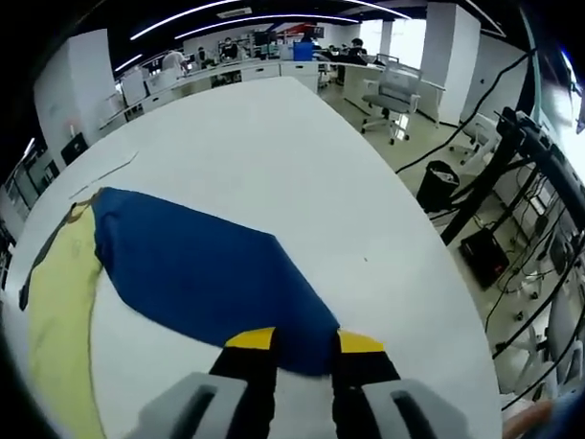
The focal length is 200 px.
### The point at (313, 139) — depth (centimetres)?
31.0

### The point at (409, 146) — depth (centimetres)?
187.7

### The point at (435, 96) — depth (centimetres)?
223.7

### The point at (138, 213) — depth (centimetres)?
20.7

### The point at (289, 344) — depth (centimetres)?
10.5

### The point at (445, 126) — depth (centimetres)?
260.3

